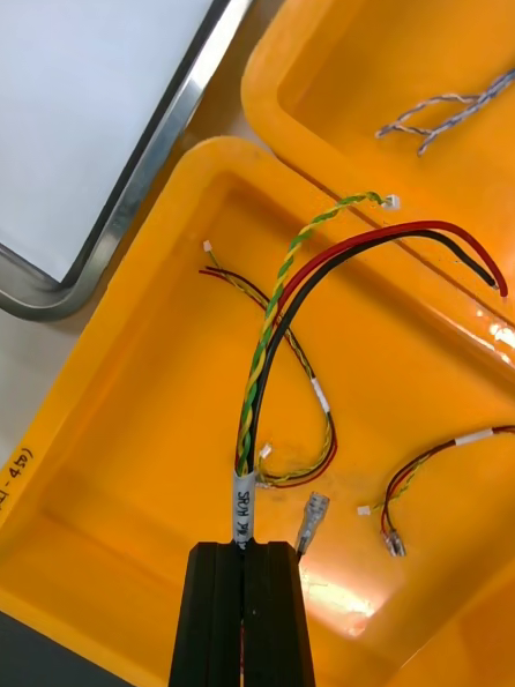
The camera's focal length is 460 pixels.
| the spot at (311,72) vs the spot at (335,480) closest | The spot at (311,72) |
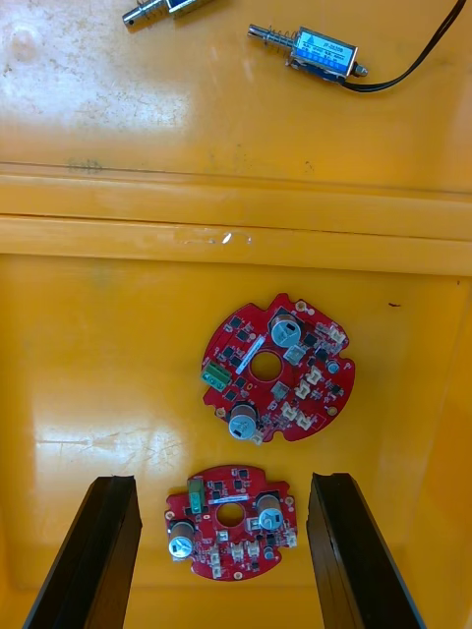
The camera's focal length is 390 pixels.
| the spot at (290,494) vs the spot at (177,27) closest | The spot at (177,27) |
